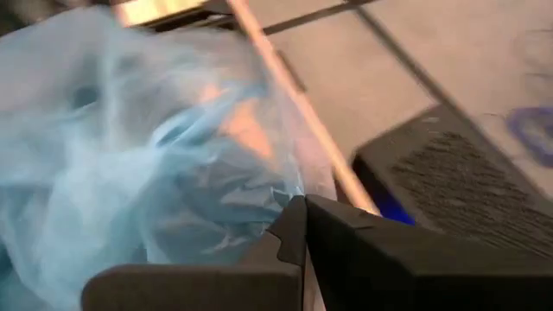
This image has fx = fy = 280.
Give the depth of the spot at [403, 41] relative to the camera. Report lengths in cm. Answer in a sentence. The distance from the camera to the spot at [403, 41] is 158 cm.
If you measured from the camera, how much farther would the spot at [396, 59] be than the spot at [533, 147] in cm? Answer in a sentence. From the camera, the spot at [396, 59] is more distant than the spot at [533, 147] by 30 cm.
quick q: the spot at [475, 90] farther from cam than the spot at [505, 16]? nope
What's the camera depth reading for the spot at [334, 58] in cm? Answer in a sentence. In this image, the depth of the spot at [334, 58] is roughly 153 cm.
